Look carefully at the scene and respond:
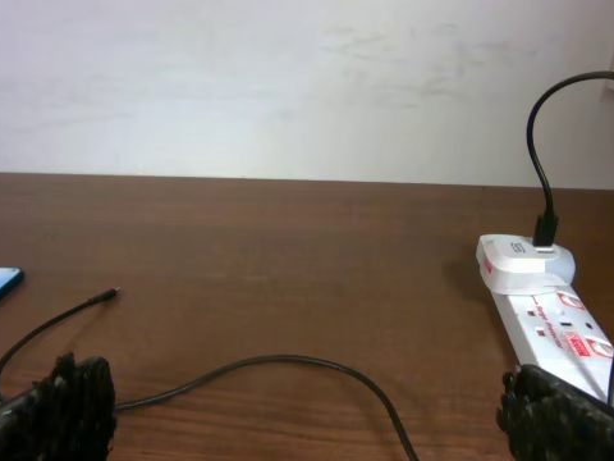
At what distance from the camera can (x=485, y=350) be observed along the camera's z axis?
32.8 cm

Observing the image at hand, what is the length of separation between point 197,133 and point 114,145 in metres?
0.14

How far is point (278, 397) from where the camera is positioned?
11.57 inches

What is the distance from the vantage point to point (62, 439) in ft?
0.26

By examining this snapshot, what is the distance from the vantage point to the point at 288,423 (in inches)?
10.85

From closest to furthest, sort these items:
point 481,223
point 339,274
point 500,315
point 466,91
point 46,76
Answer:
point 500,315, point 339,274, point 481,223, point 466,91, point 46,76

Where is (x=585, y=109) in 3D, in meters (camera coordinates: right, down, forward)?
(0.378, -0.164, 0.551)

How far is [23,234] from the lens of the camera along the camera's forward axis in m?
0.50

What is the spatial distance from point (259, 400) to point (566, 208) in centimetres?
48.2

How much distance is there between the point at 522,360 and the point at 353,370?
0.417 ft

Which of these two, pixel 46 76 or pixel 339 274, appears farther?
pixel 46 76

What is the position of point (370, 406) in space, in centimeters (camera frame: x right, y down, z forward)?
(4.4, 12.2, 28.6)

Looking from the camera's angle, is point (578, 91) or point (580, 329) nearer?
point (580, 329)

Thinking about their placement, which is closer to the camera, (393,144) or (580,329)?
(580,329)

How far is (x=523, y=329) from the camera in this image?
312mm

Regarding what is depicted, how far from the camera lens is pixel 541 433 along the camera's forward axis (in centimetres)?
8.2

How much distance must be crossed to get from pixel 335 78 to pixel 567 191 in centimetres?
37.2

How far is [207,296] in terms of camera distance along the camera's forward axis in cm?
39.3

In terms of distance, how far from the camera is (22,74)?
596 millimetres

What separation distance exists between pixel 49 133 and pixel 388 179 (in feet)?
1.71

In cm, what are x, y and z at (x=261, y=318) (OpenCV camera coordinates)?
(-4.0, 7.7, 36.5)

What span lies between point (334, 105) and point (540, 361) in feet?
1.36

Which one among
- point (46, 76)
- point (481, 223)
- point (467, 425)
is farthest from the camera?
point (46, 76)
